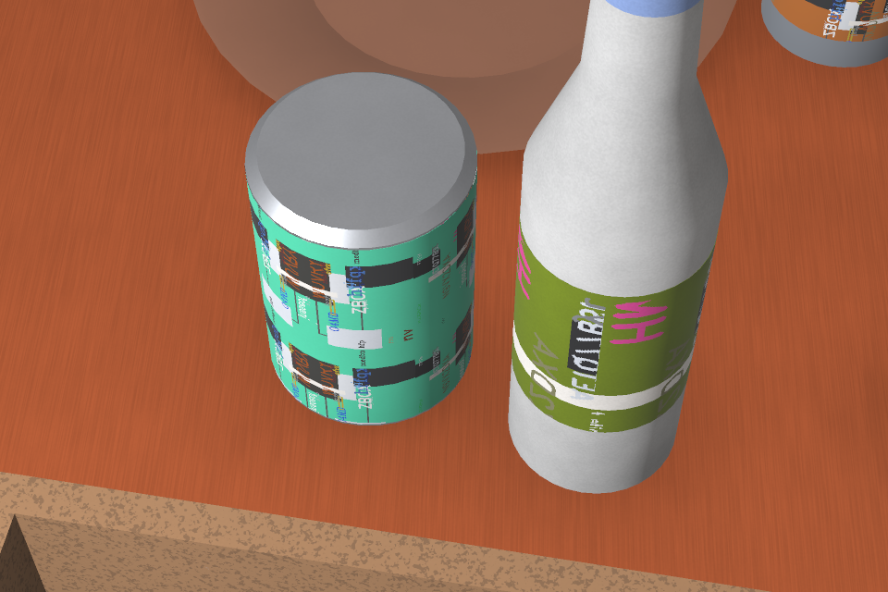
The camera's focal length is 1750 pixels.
Which is closer to where the photo was taken from, point (807, 56) or the can located at (365, 244)? can located at (365, 244)
Which is closer to where the photo was taken from, point (561, 553) or point (725, 176)? point (725, 176)
Which is closer to where the photo was taken from, point (537, 269) or point (459, 364)? point (537, 269)
Give the depth of point (541, 194) relative to the camera. Use centimetres. 50
I want to know how far point (36, 558) is from the camera. Use centimetres. 48
